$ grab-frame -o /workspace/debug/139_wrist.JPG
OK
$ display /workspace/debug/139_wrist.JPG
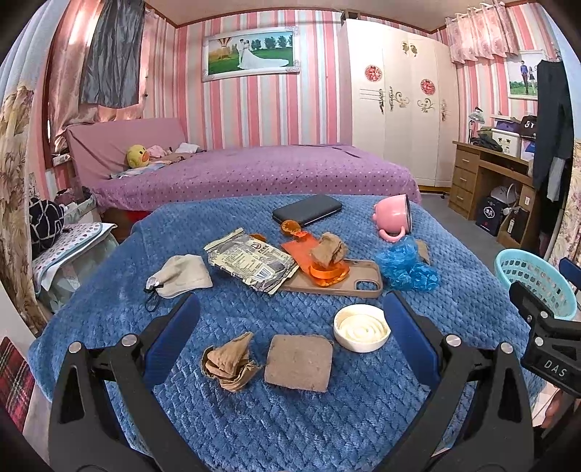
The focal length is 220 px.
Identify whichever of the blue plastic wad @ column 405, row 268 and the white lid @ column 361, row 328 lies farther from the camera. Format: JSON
{"value": "blue plastic wad"}

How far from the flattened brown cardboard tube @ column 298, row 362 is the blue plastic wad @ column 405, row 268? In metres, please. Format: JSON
{"value_m": 0.180}

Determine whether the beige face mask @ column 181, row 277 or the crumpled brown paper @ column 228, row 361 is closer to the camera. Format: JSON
{"value": "crumpled brown paper"}

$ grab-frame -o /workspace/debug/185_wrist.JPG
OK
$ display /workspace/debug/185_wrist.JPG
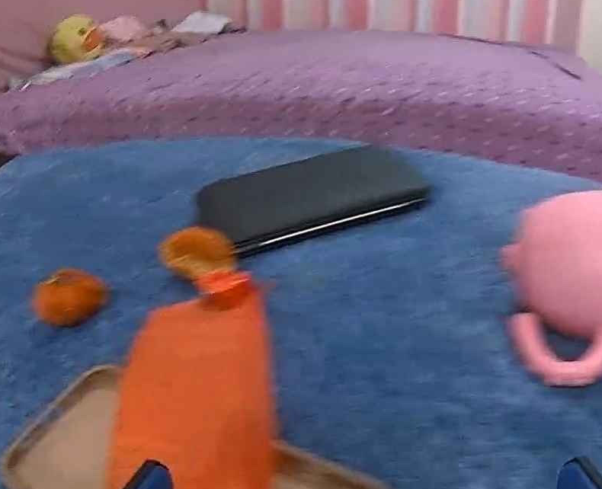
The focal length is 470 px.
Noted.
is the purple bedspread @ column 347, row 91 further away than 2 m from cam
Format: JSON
{"value": false}

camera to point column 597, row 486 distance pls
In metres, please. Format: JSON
{"value_m": 0.074}

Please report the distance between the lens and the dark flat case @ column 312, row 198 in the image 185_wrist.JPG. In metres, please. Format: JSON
{"value_m": 0.306}

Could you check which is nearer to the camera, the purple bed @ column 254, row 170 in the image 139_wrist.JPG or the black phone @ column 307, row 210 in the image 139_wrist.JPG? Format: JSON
{"value": "black phone"}

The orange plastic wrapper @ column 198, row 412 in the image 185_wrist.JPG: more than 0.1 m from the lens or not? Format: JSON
{"value": true}

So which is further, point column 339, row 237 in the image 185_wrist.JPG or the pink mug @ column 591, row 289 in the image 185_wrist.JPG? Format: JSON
{"value": "point column 339, row 237 in the image 185_wrist.JPG"}

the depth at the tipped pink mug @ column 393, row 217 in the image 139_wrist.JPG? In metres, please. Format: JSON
{"value_m": 0.392}

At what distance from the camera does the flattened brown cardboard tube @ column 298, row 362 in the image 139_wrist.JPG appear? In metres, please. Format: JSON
{"value_m": 0.164}

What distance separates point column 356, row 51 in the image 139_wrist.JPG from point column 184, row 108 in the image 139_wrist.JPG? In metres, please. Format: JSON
{"value_m": 2.396}

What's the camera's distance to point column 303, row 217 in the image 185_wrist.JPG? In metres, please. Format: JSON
{"value_m": 0.290}

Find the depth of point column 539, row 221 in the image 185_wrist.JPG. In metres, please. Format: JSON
{"value_m": 0.206}

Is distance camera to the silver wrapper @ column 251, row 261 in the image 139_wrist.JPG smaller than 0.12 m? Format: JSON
{"value": false}

